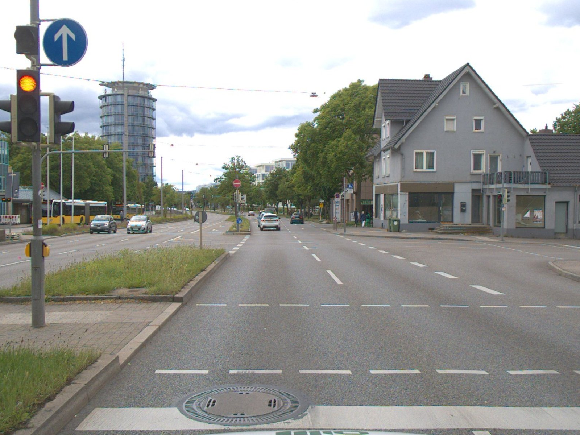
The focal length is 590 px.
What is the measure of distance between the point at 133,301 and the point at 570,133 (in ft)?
162

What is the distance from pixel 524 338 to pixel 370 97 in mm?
54565

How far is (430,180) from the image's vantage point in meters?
43.9

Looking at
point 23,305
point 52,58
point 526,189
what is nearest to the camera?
point 52,58

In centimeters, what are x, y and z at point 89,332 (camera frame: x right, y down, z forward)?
(-252, 137, 736)

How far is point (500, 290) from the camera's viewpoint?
12.2 meters

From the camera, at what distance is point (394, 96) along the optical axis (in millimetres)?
47761

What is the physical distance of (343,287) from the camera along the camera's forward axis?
12369 millimetres

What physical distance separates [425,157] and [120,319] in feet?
125

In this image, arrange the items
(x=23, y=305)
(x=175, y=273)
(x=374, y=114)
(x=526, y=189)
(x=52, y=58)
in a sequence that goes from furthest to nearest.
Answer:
1. (x=374, y=114)
2. (x=526, y=189)
3. (x=175, y=273)
4. (x=23, y=305)
5. (x=52, y=58)

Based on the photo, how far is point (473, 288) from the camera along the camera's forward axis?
41.3 feet

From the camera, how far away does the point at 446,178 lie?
4392 centimetres

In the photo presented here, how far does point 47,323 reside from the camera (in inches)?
302

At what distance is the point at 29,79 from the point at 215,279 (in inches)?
271

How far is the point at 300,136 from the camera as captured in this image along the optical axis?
205ft

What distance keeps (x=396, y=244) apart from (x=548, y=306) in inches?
802

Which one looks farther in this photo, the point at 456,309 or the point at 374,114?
the point at 374,114

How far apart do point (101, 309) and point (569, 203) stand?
38331 millimetres

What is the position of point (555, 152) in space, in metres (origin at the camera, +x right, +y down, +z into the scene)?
(19.14, -4.48, 42.03)

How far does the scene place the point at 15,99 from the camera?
24.3 ft

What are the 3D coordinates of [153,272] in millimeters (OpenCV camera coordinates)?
(-2591, 991, 11162)

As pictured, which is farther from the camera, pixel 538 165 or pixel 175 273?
pixel 538 165

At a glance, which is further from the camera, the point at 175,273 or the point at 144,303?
the point at 175,273
